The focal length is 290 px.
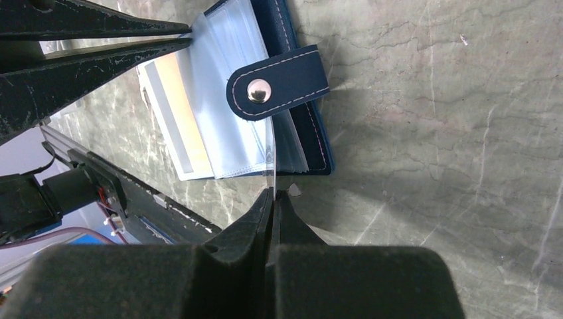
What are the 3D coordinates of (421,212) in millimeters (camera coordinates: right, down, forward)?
(62, 25, 131)

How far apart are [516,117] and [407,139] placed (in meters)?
0.037

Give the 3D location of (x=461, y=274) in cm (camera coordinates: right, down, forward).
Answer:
(8.0, 5.3, 13.0)

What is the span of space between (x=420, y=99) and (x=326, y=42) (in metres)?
0.048

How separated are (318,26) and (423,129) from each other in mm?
64

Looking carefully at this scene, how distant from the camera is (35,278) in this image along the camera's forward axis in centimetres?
3.1

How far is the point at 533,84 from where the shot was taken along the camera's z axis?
9.0cm

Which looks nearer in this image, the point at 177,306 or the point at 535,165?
the point at 177,306

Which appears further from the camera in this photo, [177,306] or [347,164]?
[347,164]

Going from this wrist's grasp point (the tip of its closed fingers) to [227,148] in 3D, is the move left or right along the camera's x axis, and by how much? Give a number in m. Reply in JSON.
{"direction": "left", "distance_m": 0.033}

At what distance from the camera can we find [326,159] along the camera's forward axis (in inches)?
5.77

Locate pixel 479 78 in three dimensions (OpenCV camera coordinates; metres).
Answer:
(0.066, -0.027, 0.098)

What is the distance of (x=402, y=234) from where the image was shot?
0.467ft

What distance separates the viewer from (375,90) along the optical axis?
0.402 ft

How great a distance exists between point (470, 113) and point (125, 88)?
0.958 feet

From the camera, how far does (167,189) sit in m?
0.313

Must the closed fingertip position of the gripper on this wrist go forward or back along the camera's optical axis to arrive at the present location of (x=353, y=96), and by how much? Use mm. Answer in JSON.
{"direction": "back", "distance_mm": 19}

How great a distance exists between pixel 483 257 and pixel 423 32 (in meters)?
0.095

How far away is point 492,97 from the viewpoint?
0.320 feet

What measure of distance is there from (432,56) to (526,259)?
0.282 feet

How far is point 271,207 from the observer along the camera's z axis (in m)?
0.114

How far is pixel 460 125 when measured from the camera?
4.22 inches

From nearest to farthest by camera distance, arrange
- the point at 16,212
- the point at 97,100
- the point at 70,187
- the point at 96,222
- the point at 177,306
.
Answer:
the point at 177,306 < the point at 97,100 < the point at 16,212 < the point at 70,187 < the point at 96,222

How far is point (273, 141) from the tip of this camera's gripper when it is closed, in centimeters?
2.9

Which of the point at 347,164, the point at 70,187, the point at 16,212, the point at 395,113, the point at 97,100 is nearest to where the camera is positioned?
the point at 395,113

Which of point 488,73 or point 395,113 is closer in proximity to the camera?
point 488,73

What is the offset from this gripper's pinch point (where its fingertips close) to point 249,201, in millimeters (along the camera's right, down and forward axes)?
(-22, 14, 69)
